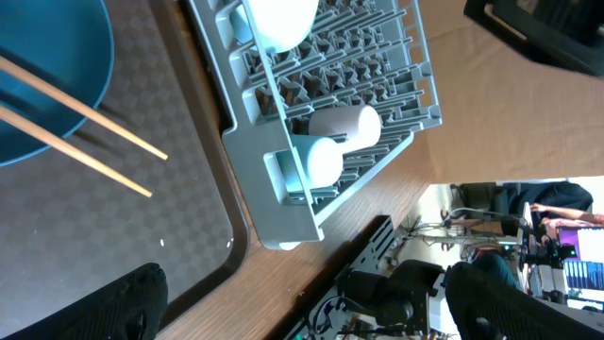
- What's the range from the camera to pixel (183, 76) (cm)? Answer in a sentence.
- Pixel (183, 76) lies at roughly 33.0 cm from the camera.
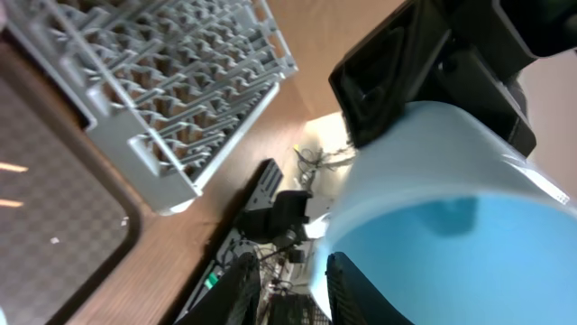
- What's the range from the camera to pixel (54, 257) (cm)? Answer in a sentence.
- Pixel (54, 257) lies at roughly 32.4 cm from the camera.
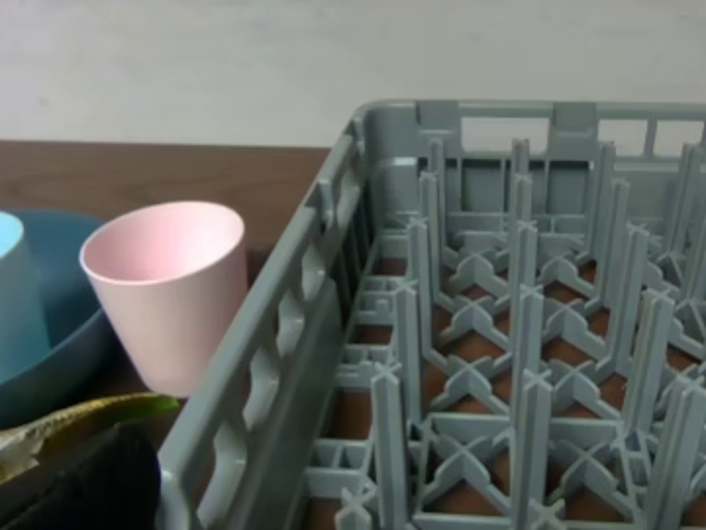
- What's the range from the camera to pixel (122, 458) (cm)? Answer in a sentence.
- Pixel (122, 458) lies at roughly 9.9 cm from the camera.
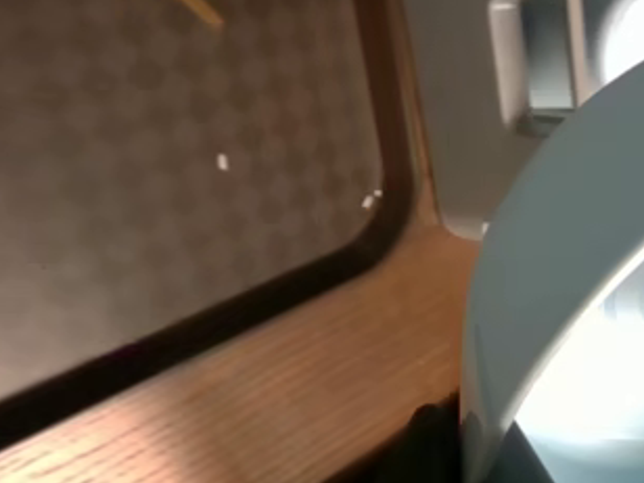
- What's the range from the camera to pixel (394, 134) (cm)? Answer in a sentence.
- Pixel (394, 134) lies at roughly 33.6 cm from the camera.
